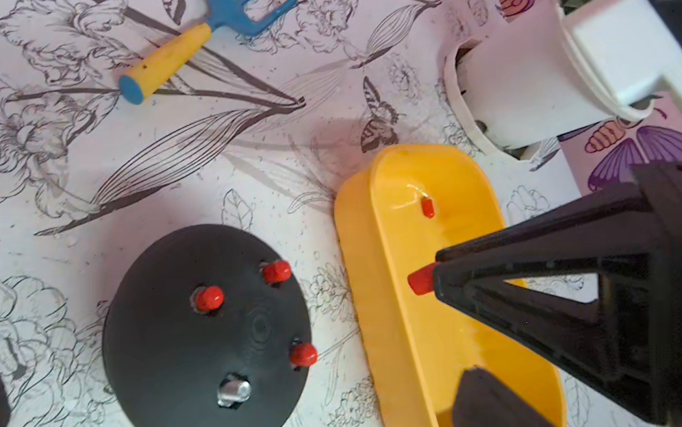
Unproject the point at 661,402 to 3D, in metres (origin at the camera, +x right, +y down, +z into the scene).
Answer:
(0.101, 0.055, 0.193)

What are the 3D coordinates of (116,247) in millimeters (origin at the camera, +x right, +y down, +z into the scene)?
(-157, 23, 304)

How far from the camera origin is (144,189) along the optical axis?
32.7cm

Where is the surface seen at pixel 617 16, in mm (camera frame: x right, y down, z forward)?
(83, -58, 158)

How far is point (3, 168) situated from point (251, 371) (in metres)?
0.204

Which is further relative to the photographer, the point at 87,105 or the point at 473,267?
the point at 87,105

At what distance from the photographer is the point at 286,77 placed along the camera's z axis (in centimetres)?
44.8

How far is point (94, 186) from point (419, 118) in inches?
15.19

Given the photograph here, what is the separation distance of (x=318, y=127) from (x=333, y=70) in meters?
0.076

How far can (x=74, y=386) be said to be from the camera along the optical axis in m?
0.272

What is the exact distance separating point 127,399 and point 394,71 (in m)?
0.453

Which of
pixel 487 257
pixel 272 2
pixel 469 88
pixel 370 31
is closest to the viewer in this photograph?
pixel 487 257

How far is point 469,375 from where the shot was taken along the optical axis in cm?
10.8

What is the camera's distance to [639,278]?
0.182 meters

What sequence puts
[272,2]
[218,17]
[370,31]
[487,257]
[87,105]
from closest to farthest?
[487,257] → [87,105] → [218,17] → [272,2] → [370,31]

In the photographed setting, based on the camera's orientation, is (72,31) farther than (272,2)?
No

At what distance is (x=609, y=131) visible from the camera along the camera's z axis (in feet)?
2.567

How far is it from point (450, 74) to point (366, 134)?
0.177 metres

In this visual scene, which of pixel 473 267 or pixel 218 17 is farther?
pixel 218 17

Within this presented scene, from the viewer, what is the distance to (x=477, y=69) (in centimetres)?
60.6

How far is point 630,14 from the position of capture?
157mm

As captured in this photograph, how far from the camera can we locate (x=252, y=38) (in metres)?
0.432

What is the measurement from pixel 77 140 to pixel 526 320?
11.29 inches
